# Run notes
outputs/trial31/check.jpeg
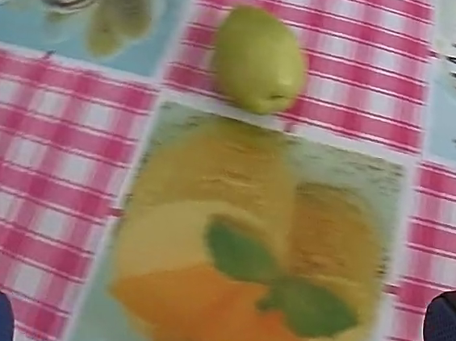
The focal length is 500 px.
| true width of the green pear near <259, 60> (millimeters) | 43 |
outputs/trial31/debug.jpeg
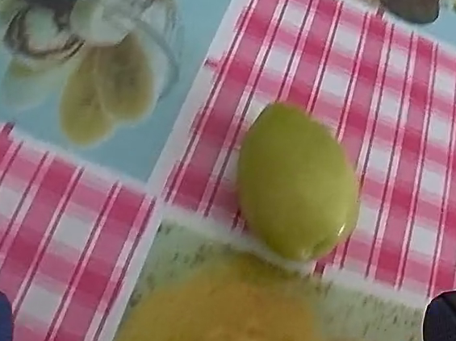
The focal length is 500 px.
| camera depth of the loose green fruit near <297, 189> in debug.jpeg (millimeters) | 146 |
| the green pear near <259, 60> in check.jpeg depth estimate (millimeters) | 197 |
